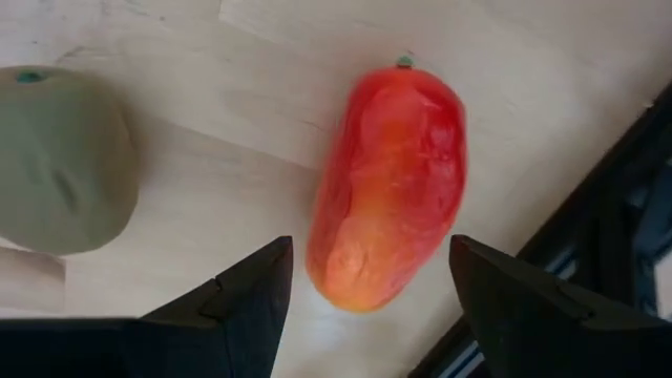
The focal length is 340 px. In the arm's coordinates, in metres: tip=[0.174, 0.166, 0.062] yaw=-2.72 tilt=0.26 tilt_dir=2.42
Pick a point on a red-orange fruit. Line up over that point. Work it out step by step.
Red-orange fruit: pixel (389, 189)
Spot straight below the gripper: (360, 215)
Gap right in the image ≈ 0.009 m
Gap up in the image ≈ 0.010 m
Image right, in the arm's axes = (cos(yaw), sin(yaw)) = (cos(-2.72), sin(-2.72)) = (-0.912, -0.409)
Image up, in the arm's axes = (-sin(yaw), cos(yaw)) = (0.409, -0.912)
Move = gap right · image right + gap up · image up = 0.009 · (-0.912, -0.409) + 0.010 · (0.409, -0.912) = (-0.004, -0.013) m
New position = tip + move = (0.174, 0.166) + (-0.004, -0.013) = (0.170, 0.153) m
Distance to move = √((-0.004)² + (-0.013)²) = 0.014 m
Lined up before the move (within 0.02 m)? 0.014 < 0.02, so yes
